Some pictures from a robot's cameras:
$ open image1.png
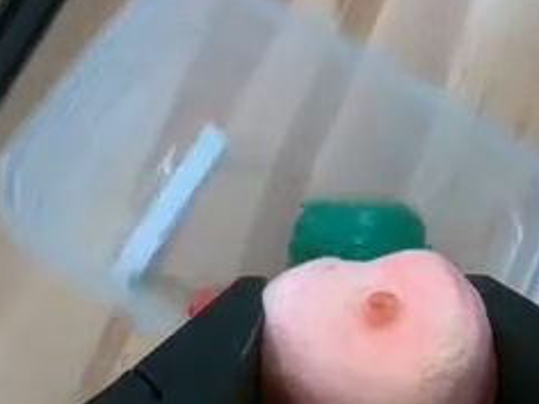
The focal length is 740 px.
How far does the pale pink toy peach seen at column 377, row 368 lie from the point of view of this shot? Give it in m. 0.085m
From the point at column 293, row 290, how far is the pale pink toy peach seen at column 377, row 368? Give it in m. 0.015m
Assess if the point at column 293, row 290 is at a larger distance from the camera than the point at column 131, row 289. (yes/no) no
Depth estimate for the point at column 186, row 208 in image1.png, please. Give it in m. 0.325m
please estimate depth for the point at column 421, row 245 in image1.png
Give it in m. 0.294m
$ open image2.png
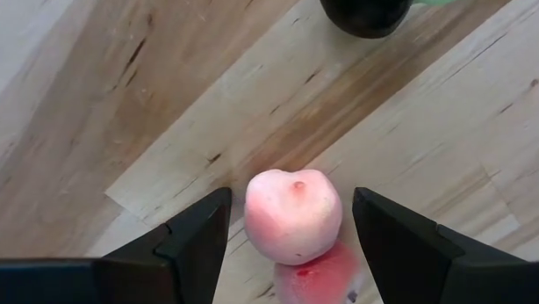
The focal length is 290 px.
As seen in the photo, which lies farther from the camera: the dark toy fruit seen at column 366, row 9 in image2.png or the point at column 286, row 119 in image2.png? the point at column 286, row 119 in image2.png
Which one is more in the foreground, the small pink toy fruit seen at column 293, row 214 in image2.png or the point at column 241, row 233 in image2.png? the small pink toy fruit seen at column 293, row 214 in image2.png
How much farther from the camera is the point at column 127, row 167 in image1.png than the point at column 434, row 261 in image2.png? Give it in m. 0.266m
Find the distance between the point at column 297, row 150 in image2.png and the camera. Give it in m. 0.102m
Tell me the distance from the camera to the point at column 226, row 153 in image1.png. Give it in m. 0.337m
